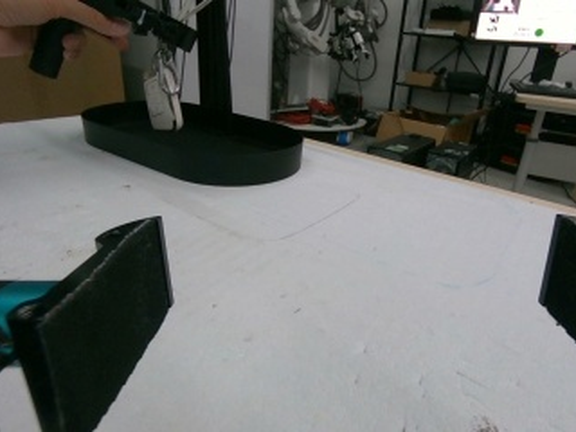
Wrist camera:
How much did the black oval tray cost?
I can't tell the tray's price from a photo.
Which of the two, the pale tag at (164, 99) or the surface at (375, 98), is further from the camera? Use a full sentence.
Looking at the pale tag at (164, 99) and the surface at (375, 98), the one further back is the surface at (375, 98).
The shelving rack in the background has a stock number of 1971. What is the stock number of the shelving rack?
It is 1971.
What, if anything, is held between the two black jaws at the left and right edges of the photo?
Nothing is held between the jaws; they are open above the white surface.
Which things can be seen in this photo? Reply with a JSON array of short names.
["black gripper jaws", "white table", "black oval tray", "hand", "black handheld object", "pale hanging item", "shelving rack", "cardboard box", "screen", "desk"]
